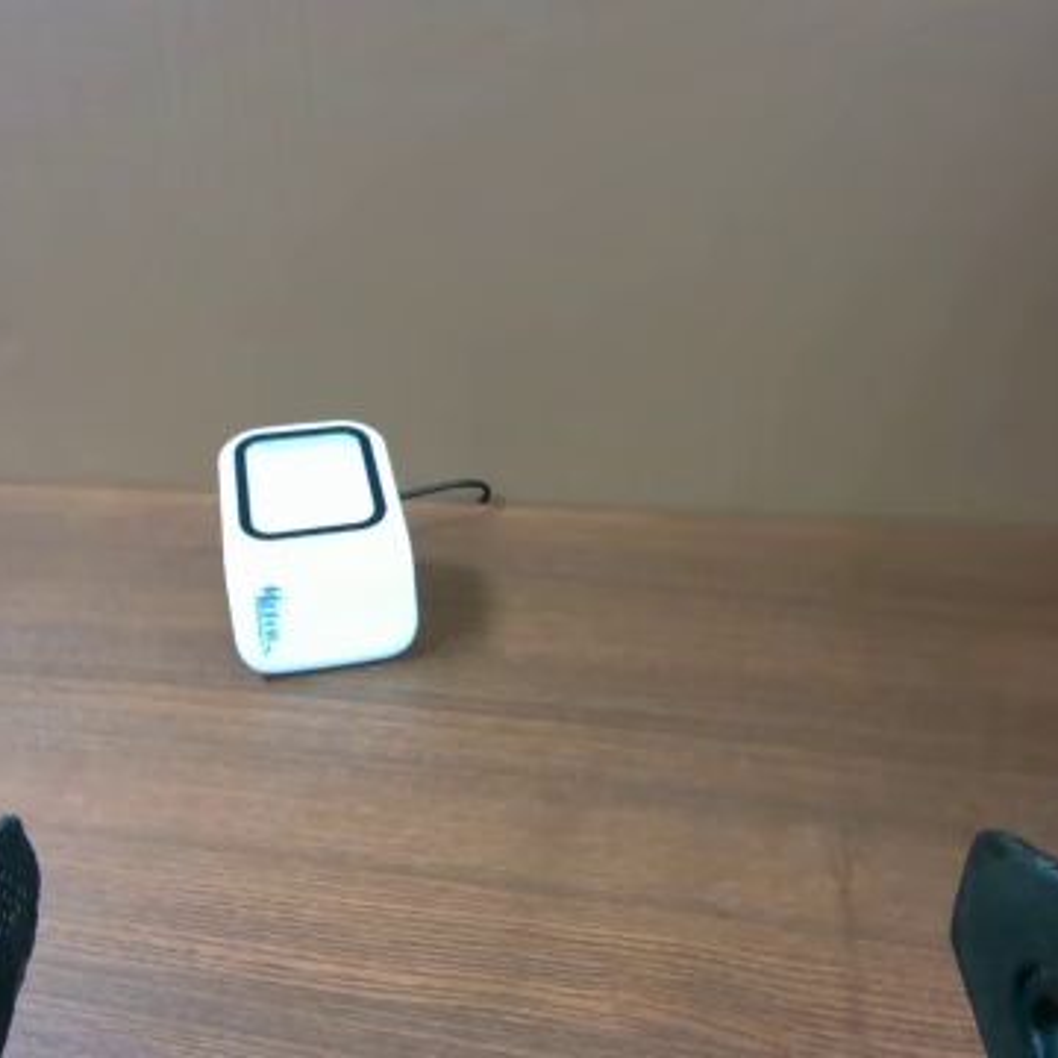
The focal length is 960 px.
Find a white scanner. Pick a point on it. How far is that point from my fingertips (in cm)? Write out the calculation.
Where the fingertips would meet: pixel (493, 876), depth ~ 9.5 cm
White scanner: pixel (318, 553), depth ~ 46.3 cm
Forward = object depth - fingertip depth = 46.3 - 9.5 = 36.8 cm
Right of the fingertips ~ -8.5 cm
Down from the fingertips ~ -2.2 cm
Straight-line distance = sqrt(forward**2 + right**2 + down**2) = sqrt(36.8**2 + (-8.5)**2 + (-2.2)**2) = 37.8 cm
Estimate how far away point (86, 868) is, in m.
0.360
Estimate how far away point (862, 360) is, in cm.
58.0
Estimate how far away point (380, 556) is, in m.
0.469
